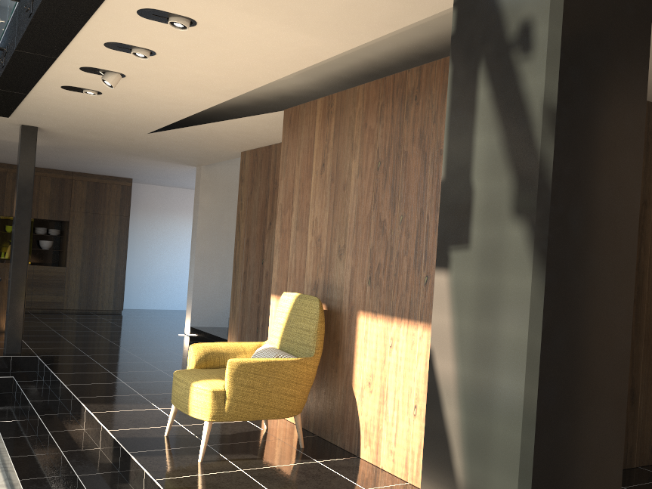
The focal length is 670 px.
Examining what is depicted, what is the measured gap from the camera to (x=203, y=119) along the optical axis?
843 centimetres

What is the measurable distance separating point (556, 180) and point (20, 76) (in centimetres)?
555

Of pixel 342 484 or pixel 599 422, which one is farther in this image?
pixel 342 484

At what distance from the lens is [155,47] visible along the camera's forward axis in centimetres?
443

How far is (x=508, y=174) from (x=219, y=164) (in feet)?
33.3

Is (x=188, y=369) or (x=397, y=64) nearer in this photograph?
(x=188, y=369)

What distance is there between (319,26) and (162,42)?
1.14 metres

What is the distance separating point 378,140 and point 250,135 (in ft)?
9.97

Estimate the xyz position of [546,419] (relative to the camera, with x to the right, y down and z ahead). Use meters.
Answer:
(0.24, 0.19, 0.74)

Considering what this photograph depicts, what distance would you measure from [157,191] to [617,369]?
564 inches

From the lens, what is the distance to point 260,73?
4895 mm

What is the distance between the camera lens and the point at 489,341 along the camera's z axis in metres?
0.79

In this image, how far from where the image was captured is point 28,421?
6302mm

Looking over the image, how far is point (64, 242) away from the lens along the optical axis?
1301cm

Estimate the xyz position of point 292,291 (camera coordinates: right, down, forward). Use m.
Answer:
(-0.28, 0.40, 5.69)

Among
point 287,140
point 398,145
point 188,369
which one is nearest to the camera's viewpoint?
point 398,145

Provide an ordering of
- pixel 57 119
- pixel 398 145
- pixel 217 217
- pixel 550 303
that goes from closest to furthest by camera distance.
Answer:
pixel 550 303
pixel 398 145
pixel 57 119
pixel 217 217

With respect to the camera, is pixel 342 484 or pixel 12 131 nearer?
pixel 342 484

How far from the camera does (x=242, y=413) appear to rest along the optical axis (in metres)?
4.45

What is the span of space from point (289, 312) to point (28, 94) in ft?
10.8

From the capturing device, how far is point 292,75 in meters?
6.07

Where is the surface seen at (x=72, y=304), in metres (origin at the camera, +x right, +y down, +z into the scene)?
(-4.88, 1.15, 12.78)

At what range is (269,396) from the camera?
4.54 meters
